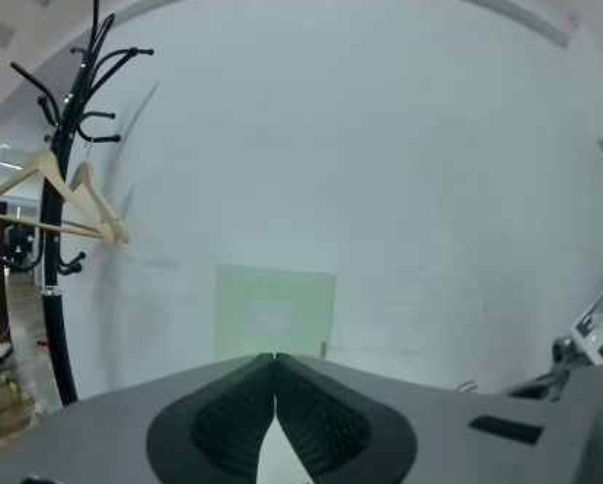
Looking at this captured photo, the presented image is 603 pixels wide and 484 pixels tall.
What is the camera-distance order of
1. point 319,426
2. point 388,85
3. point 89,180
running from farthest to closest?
point 388,85 > point 89,180 > point 319,426

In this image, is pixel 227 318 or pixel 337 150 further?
pixel 337 150

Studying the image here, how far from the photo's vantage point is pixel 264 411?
90mm

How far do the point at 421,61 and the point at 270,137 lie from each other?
1.642 ft

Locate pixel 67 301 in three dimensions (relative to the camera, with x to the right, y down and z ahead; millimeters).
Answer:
(-884, 230, 553)

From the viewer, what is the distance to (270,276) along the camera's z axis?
16.55 inches

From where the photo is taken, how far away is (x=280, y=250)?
50.7cm

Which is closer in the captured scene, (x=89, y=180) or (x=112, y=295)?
(x=89, y=180)

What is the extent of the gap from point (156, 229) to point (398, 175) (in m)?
0.643

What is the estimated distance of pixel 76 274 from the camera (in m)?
0.554

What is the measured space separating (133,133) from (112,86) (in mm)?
313

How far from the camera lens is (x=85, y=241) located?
21.80 inches

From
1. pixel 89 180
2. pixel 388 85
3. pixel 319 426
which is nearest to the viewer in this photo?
pixel 319 426

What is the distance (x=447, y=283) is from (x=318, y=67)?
2.117 feet

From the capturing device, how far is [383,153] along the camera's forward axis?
502mm

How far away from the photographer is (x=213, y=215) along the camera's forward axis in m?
0.521

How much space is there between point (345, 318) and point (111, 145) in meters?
0.908

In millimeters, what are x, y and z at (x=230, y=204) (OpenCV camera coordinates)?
(-173, -93, 519)

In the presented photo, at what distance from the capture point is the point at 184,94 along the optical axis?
0.541m

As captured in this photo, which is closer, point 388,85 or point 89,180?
point 89,180

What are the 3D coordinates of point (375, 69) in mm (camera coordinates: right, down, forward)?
(213, -468, 510)

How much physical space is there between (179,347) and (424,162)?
79.8 centimetres

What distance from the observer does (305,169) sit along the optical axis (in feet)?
1.678
